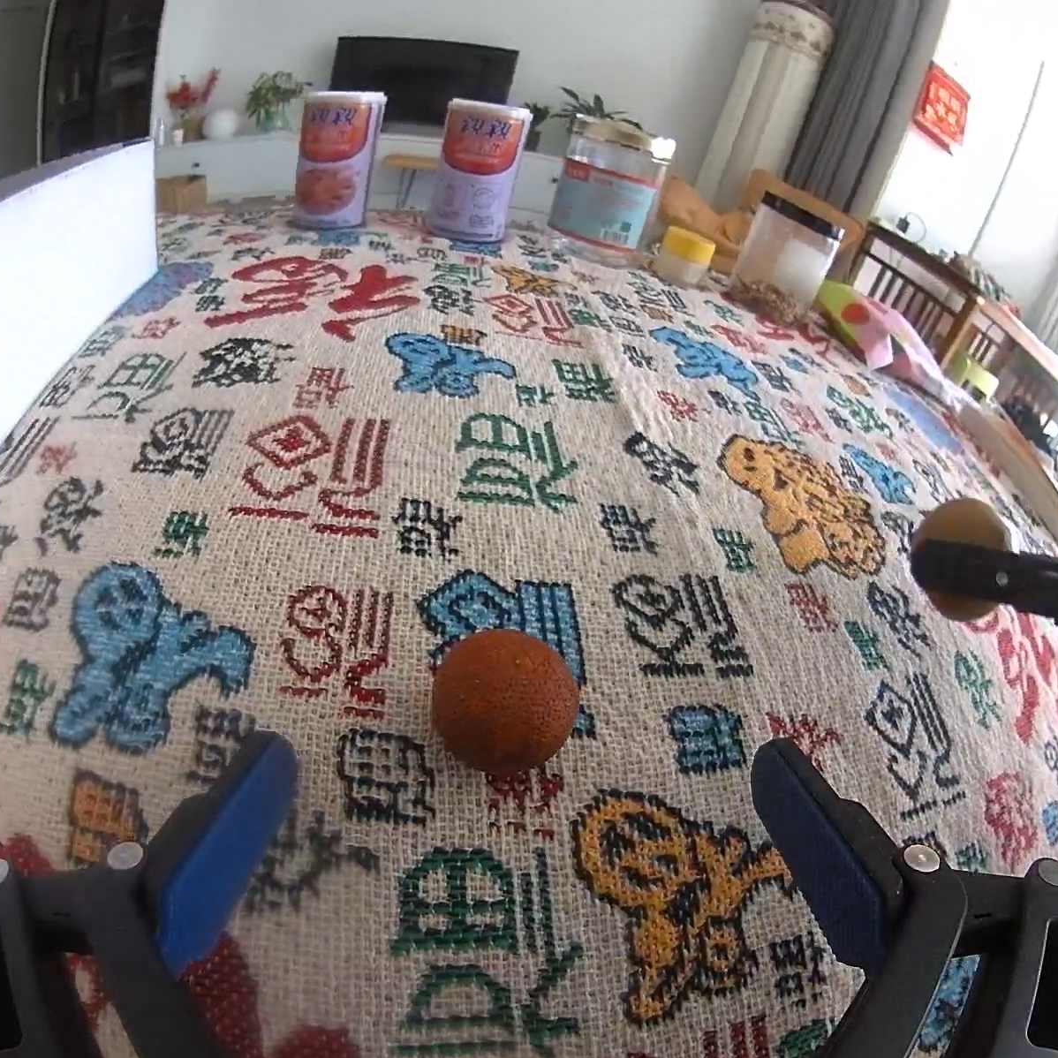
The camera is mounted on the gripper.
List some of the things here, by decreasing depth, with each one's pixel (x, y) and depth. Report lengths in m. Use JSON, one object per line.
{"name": "wooden chair", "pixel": [760, 183], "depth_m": 1.752}
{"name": "small yellow-lidded jar", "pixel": [684, 257], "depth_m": 0.394}
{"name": "clear plastic jar", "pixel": [788, 252], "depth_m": 0.382}
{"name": "clear plastic jar", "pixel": [613, 175], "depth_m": 0.335}
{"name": "pink canister", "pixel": [483, 144], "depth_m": 0.299}
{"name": "pink canister", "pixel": [340, 131], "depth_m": 0.280}
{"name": "orange ball", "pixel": [504, 702], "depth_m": 0.105}

